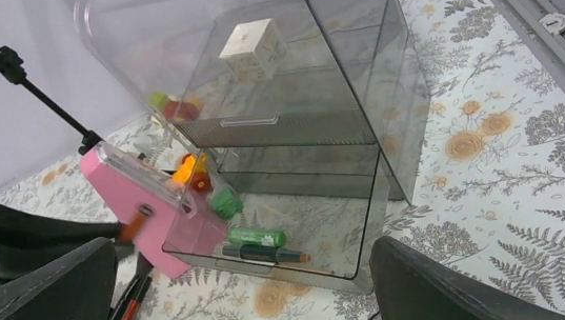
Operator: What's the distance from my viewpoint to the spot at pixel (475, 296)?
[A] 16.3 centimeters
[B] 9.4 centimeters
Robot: [B] 9.4 centimeters
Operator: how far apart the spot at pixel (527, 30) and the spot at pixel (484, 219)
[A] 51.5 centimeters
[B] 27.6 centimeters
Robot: [B] 27.6 centimeters
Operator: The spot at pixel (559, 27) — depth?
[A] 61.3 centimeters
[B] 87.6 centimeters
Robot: [A] 61.3 centimeters
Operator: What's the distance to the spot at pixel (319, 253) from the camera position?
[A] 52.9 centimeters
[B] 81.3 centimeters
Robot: [A] 52.9 centimeters
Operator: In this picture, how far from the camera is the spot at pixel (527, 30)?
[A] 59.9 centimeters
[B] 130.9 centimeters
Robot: [A] 59.9 centimeters
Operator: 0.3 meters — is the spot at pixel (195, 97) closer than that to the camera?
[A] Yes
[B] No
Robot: [B] No
